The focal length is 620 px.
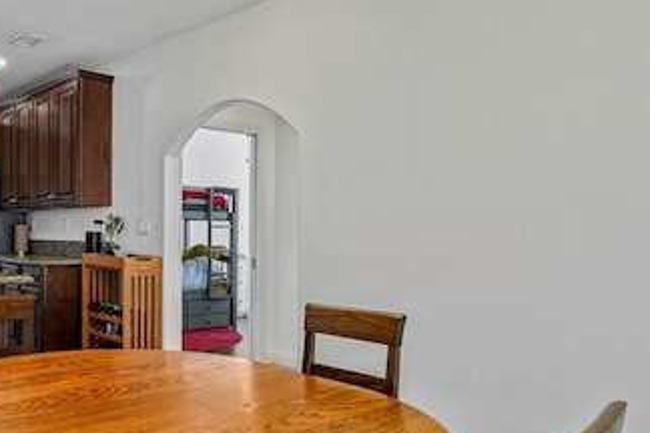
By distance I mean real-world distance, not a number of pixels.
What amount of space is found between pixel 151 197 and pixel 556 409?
3195mm

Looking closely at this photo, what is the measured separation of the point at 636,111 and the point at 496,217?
2.21 ft

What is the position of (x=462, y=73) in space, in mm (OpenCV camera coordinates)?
(621, -670, 3087)

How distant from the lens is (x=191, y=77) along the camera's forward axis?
14.7 ft

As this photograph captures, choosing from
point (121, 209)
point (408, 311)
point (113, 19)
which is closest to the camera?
point (408, 311)

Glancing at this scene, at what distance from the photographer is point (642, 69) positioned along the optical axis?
2.60 metres

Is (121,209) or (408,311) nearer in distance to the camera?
(408,311)

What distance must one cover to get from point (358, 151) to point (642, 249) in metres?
1.42

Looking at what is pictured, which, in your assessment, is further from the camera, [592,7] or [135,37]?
[135,37]

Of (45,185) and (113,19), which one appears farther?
(45,185)

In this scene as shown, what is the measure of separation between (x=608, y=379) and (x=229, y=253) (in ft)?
17.3

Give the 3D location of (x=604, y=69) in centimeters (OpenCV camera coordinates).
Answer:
(108, -58, 268)

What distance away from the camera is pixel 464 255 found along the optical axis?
3.04 m

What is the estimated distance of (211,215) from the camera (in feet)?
23.8

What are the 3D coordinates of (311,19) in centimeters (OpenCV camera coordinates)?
(-9, -115, 369)

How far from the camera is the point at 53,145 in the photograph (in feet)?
17.2

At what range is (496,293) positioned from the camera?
294 cm

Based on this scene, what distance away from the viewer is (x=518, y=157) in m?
2.90

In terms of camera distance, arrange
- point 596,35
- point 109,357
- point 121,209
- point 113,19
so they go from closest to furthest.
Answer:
point 109,357, point 596,35, point 113,19, point 121,209

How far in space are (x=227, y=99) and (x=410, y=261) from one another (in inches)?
70.0

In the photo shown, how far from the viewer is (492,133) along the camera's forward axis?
298 cm

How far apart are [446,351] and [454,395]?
0.67 feet

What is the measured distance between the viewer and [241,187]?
774 centimetres
